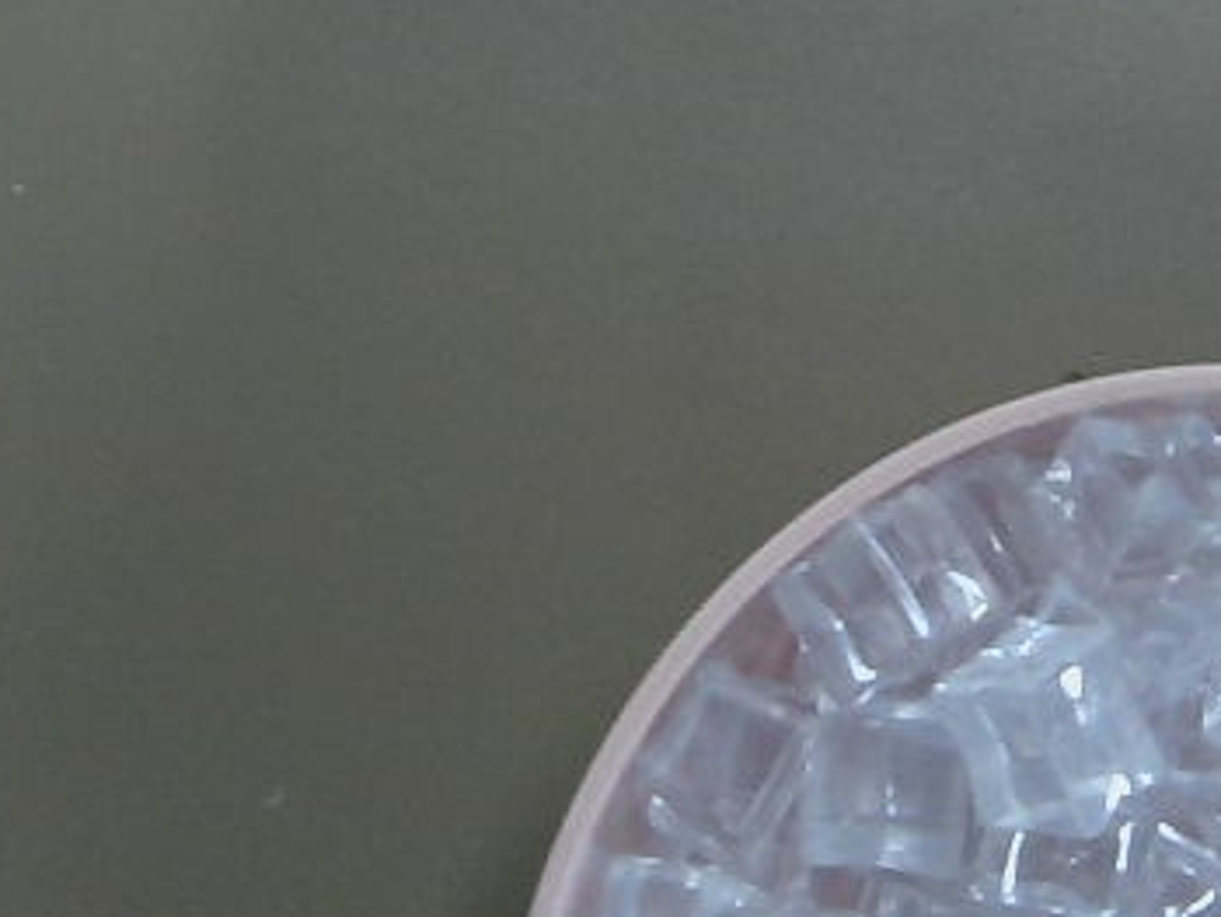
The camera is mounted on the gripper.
Which side of the ice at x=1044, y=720 would you tap to send it toward the middle of the picture, left or right?
=> Right
If the ice were pushed directly toward the centre of the photo, which way would it move in the image, left or right?
=> Left
